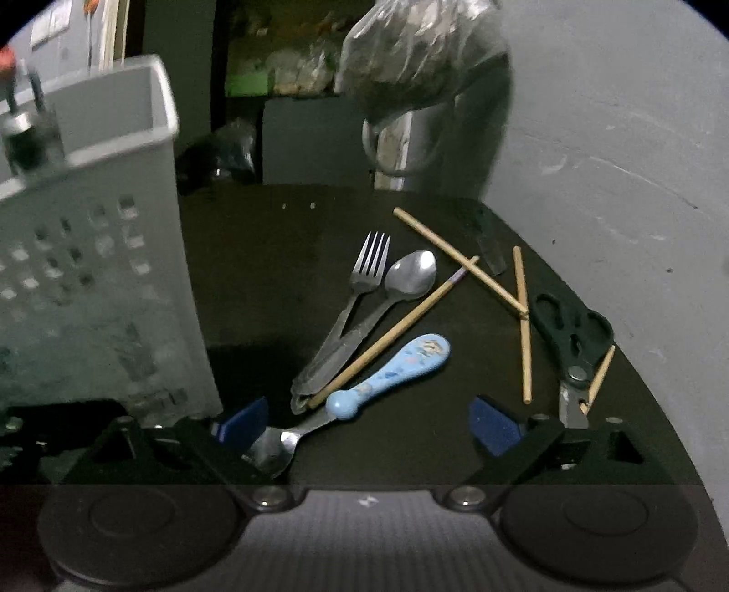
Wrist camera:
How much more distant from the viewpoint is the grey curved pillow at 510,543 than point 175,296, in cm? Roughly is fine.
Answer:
There isn't a grey curved pillow in this view.
Can you see a blue spoon?
Answer:
Yes
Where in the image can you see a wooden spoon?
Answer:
I can't tell, because I don't see any wooden spoon.
How far from point 482,235 is the blue-handled spoon at 396,364, in cm? Roughly is fine.
Answer:
Approx. 27 centimeters
which one closer to camera, point 199,381 or point 262,45?
Answer:
Point 199,381
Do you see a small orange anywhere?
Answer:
No
distance from camera to the dark table at 273,273, in cm? Roughly is fine.
Answer:
Approx. 28 centimeters
